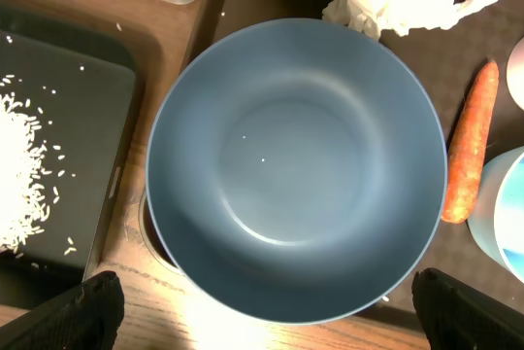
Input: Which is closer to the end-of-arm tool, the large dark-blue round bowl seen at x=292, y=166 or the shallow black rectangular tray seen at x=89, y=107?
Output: large dark-blue round bowl
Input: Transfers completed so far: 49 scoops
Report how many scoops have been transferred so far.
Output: 49 scoops
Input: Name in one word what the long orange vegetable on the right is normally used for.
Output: Eating
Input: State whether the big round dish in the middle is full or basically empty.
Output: Basically empty
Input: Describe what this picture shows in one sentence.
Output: A large blue-grey bowl sits between a black tray of white rice-like grains and an orange carrot, with a light blue container and a crumpled white item nearby.
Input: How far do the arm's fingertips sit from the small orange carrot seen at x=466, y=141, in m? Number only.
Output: 0.226
